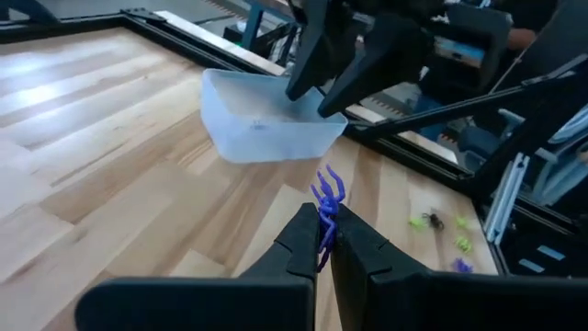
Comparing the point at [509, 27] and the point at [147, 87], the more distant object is the point at [147, 87].
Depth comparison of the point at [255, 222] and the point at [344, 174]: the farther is the point at [344, 174].
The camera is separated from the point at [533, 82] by 429 mm.
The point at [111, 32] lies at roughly 527 mm from the camera.
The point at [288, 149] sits 405 mm from the camera.
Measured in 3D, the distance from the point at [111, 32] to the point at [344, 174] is 482 mm.
